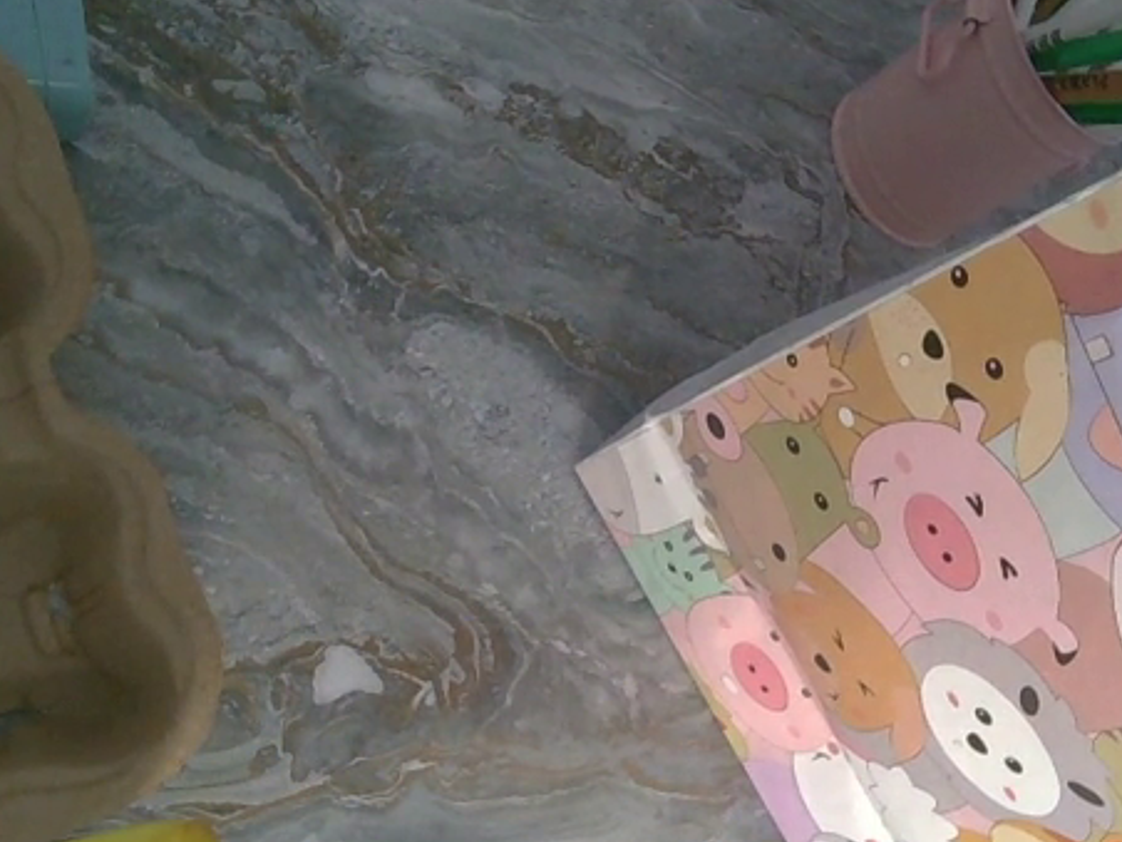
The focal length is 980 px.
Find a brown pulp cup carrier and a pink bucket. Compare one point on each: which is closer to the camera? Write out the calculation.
Brown pulp cup carrier: at (50, 624), depth ≈ 26.4 cm
Pink bucket: at (956, 127), depth ≈ 44.6 cm
Depths: 26.4 < 44.6
Answer: brown pulp cup carrier
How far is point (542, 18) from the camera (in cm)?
41.5
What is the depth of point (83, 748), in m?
0.240
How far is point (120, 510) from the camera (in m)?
0.246
